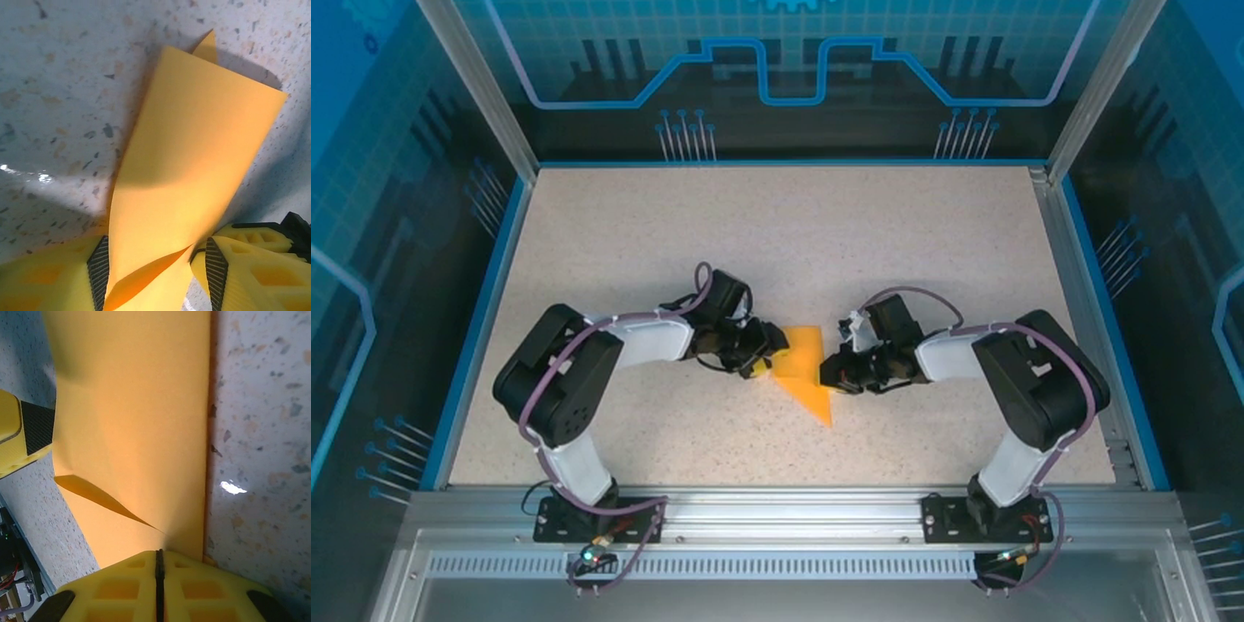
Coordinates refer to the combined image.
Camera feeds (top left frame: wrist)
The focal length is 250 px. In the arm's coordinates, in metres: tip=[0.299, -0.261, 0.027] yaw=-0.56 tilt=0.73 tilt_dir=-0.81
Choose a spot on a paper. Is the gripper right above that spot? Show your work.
Paper: at (192, 148)
Spot straight below the gripper: (135, 224)
Offset right in the image: about 0.029 m
Offset up in the image: about 0.025 m
Image right, in the arm's axes = (cos(yaw), sin(yaw)) = (cos(-0.56), sin(-0.56)) = (0.847, -0.531)
Image up, in the arm's axes = (-sin(yaw), cos(yaw)) = (0.531, 0.847)
Move = offset right * image right + offset up * image up = 0.029 * (0.847, -0.531) + 0.025 * (0.531, 0.847) = (0.038, 0.006) m
Target = tip + move = (0.299, -0.261) + (0.038, 0.006) = (0.337, -0.255) m
Distance to move = sqrt(0.038^2 + 0.006^2) = 0.038 m
Lined up (within 0.02 m)? 0.038 >= 0.02, so no
